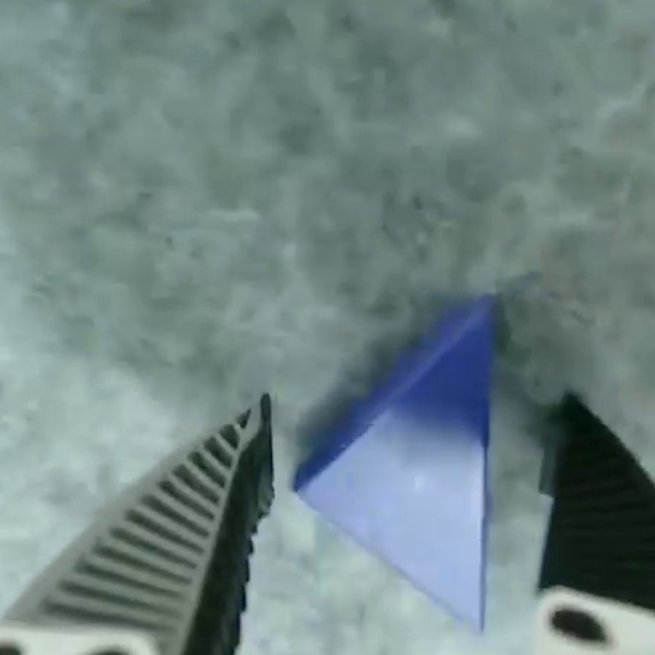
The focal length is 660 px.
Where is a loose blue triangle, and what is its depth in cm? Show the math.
Position in the image: (418, 477)
Opposite edges: (308, 457), (488, 463)
Size in the image = sqrt((488 - 308)**2 + (463 - 457)**2) = 180 px
Actual size ~ 3.5 cm
Depth = focal length * actual size / size in the image = 660 * 3.5 / 180 = 12.8 cm
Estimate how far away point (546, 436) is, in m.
0.129
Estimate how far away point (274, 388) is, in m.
0.128
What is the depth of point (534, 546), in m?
0.140
